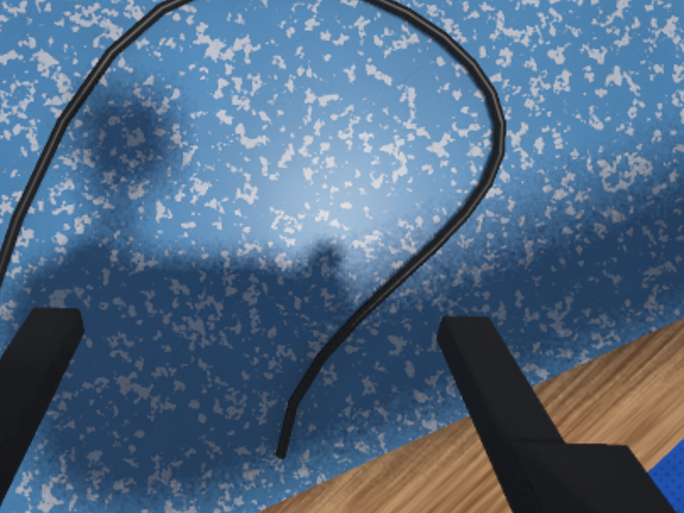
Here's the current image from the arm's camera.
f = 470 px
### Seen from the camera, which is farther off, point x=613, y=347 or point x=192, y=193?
Probably point x=613, y=347.

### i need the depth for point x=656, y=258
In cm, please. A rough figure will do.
Maybe 27 cm.

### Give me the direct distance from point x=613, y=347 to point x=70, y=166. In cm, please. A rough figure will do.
It's about 29 cm.

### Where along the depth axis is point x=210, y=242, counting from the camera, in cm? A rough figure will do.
Maybe 22 cm.

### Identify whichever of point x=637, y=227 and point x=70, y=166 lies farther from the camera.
Point x=637, y=227.

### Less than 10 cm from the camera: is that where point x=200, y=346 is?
no

